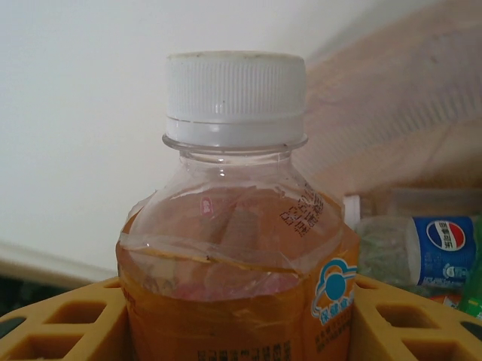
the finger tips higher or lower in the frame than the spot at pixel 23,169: lower
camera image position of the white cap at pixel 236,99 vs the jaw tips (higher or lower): higher
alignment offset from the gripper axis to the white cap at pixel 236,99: 0.1 centimetres to the left, then 6.0 centimetres up
